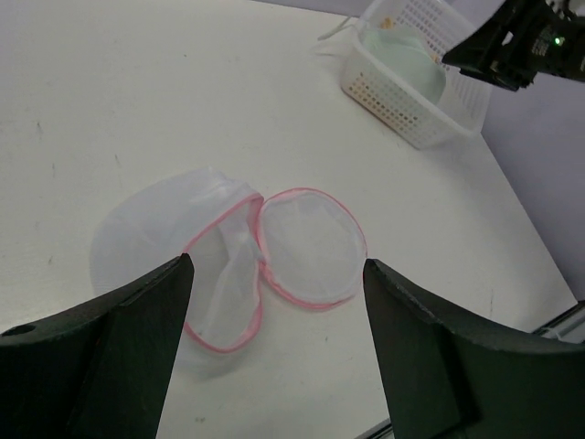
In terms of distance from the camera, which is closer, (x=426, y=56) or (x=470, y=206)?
(x=426, y=56)

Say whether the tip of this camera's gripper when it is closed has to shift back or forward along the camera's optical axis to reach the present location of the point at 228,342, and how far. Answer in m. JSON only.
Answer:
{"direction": "forward", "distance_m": 0.236}

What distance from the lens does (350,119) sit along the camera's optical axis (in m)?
0.62

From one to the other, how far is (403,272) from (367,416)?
0.669 feet

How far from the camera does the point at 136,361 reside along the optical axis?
0.10 m

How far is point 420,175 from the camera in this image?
0.63 m

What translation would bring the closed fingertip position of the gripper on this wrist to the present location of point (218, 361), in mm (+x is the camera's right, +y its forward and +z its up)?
(-71, 224, -129)

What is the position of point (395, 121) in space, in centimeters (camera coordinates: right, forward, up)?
(18.2, 62.4, 17.6)

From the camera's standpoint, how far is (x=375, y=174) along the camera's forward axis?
585 mm

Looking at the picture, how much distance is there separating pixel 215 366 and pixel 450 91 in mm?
709

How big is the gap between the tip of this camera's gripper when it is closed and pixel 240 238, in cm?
26.4

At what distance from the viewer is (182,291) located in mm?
138

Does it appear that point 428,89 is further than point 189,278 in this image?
Yes

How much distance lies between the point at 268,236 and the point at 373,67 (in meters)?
0.31

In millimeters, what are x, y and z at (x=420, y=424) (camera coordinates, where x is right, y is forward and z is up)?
(32, 87, -50)

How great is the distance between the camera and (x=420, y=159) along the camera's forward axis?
651 mm

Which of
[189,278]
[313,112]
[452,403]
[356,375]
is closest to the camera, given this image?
[452,403]

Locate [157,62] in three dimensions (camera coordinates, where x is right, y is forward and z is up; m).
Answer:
(-0.188, 0.500, 0.224)

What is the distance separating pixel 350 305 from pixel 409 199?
228mm

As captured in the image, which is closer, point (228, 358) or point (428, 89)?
point (228, 358)

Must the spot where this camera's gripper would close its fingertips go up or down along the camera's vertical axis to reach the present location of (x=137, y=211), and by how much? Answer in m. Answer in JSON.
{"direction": "up", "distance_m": 0.029}

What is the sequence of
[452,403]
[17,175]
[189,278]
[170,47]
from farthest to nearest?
[170,47], [17,175], [189,278], [452,403]

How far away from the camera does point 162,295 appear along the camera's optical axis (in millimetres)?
116

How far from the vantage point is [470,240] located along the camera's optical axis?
2.019ft

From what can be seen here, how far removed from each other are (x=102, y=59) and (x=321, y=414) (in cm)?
51.6

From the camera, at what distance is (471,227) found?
0.63 metres

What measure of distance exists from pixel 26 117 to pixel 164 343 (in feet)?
1.33
